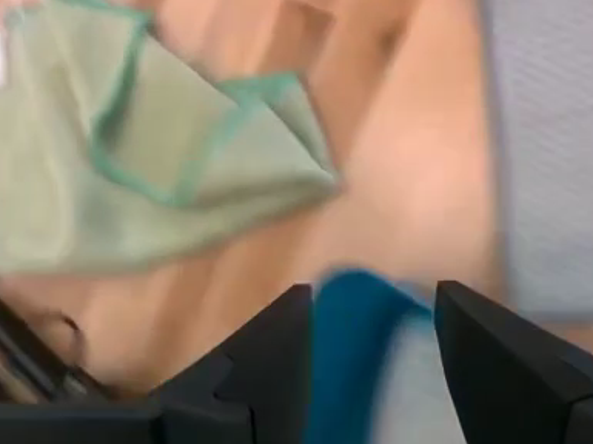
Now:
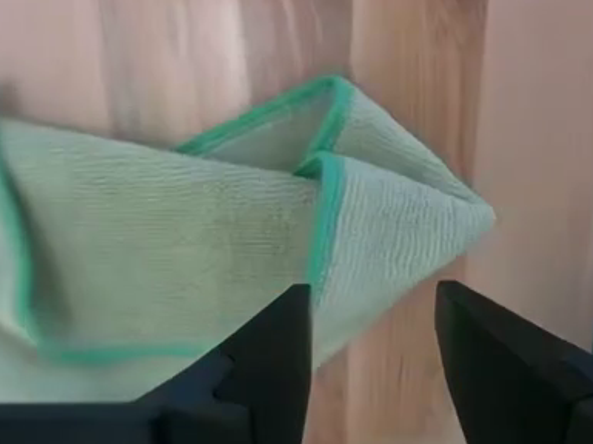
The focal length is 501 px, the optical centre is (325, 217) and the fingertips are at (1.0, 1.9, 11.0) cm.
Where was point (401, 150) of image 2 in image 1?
[304, 124]
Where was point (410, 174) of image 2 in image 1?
[298, 136]
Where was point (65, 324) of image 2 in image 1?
[112, 144]
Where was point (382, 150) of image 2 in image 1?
[294, 118]
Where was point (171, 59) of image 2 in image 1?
[234, 37]
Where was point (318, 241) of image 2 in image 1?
[222, 133]
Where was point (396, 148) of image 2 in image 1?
[302, 122]
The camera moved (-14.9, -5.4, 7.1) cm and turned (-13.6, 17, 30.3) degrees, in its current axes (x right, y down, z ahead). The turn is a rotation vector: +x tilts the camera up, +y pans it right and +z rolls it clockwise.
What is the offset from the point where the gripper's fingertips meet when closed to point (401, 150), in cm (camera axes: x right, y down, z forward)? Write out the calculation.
In image 1: (304, 124)
Lens distortion: small
With the camera's turn undone = (304, 124) rotated by (13.6, -17, -30.3) degrees = (61, 56)
Parallax in x = 61 - 401 = -340 px
Pixels from centre = 61 - 325 = -264 px
Depth = (focal length · move right - pixels from centre · move ahead) / parallax = (501 · (-14.9) - (-264) · 7.1) / (-340) = (-7464.9 - (-1874.4)) / (-340) = -5590.5 / (-340) = 16.4 cm
Right of the camera = (x - centre x) · depth / focal length = (401 - 325) · 16.4 / 501 = 2.5 cm
Down from the camera = (y - centre y) · depth / focal length = (150 - 217) · 16.4 / 501 = -2.2 cm
From the fingertips = (right, down, depth) - fingertips = (2.5, -2.2, 16.4) - (1.0, 1.9, 11.0) = (1.5, -4.1, 5.4) cm
If I closed now, would that point be between the fingertips? no
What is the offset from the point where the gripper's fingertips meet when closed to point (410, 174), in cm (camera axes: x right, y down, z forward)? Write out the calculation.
In image 1: (298, 136)
Lens distortion: small
With the camera's turn undone = (298, 136) rotated by (13.6, -17, -30.3) degrees = (63, 72)
Parallax in x = 63 - 410 = -347 px
Pixels from centre = 63 - 325 = -262 px
Depth = (focal length · move right - pixels from centre · move ahead) / parallax = (501 · (-14.9) - (-262) · 7.1) / (-347) = (-7464.9 - (-1860.2)) / (-347) = -5604.7 / (-347) = 16.2 cm
Right of the camera = (x - centre x) · depth / focal length = (410 - 325) · 16.2 / 501 = 2.7 cm
Down from the camera = (y - centre y) · depth / focal length = (174 - 217) · 16.2 / 501 = -1.4 cm
From the fingertips = (right, down, depth) - fingertips = (2.7, -1.4, 16.2) - (1.0, 1.9, 11.0) = (1.7, -3.3, 5.2) cm
If I closed now, would that point be between the fingertips? no
